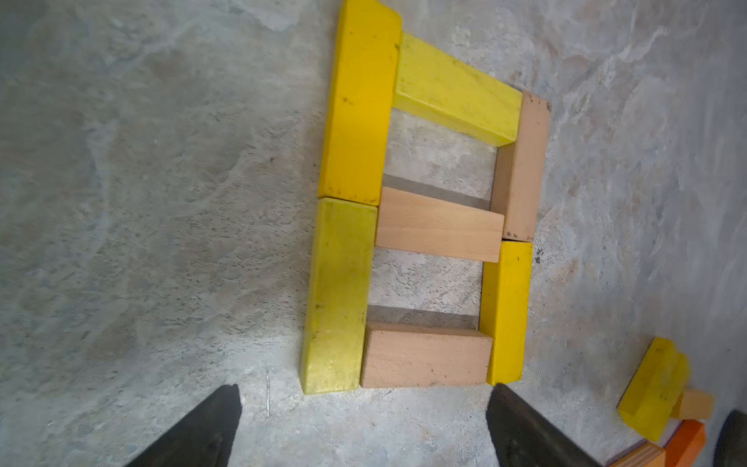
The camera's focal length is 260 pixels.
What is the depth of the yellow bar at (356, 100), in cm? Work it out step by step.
Physical size ≈ 3.1 cm
Endpoints: (330, 97), (391, 104)
Size in the image = sqrt((391 - 330)^2 + (104 - 97)^2) = 61 px
Depth = focal length * physical size / size in the image = 260 * 3.1 / 61 = 13.2 cm
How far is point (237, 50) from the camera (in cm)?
11.0
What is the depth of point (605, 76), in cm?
20.6
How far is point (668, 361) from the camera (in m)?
0.259
